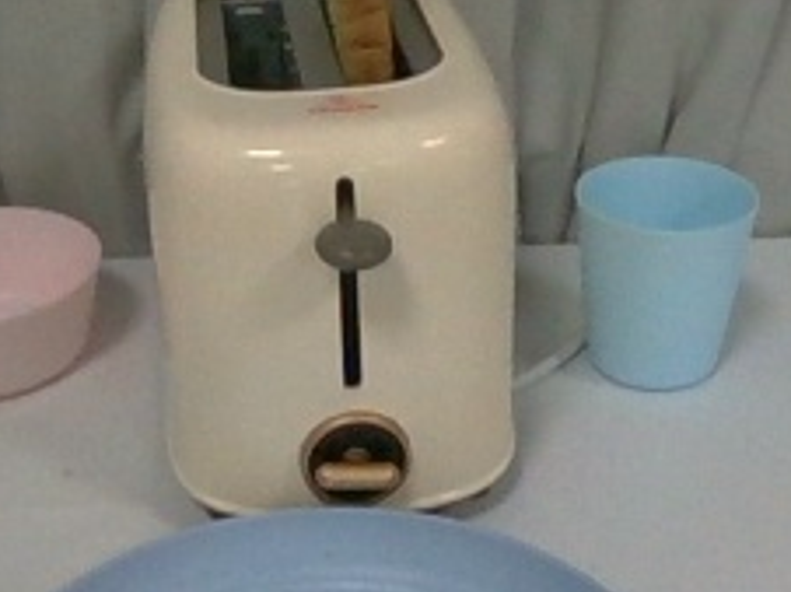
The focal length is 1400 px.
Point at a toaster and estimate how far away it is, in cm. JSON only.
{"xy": [330, 215], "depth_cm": 45.8}
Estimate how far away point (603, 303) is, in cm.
61.0
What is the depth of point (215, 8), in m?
0.578
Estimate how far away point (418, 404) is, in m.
0.499
